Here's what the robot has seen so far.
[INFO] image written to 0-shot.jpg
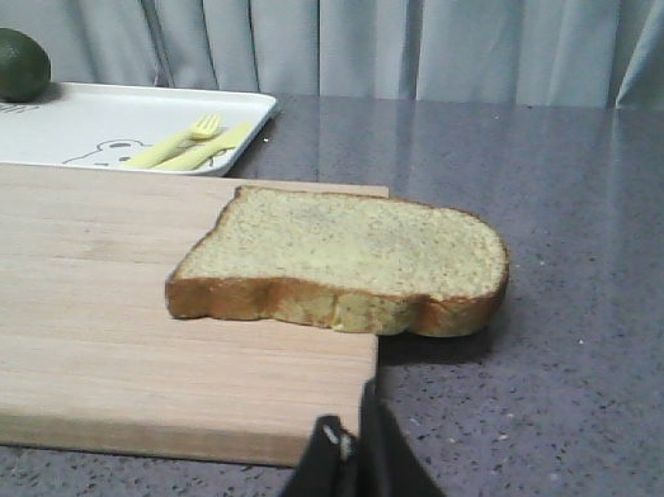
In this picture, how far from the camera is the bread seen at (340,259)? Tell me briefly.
Depth: 0.28 m.
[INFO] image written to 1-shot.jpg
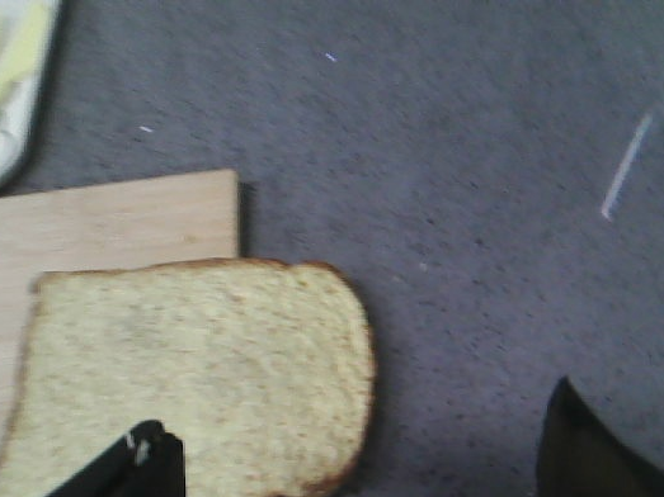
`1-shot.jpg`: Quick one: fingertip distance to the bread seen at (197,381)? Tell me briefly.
Estimated at 0.15 m.
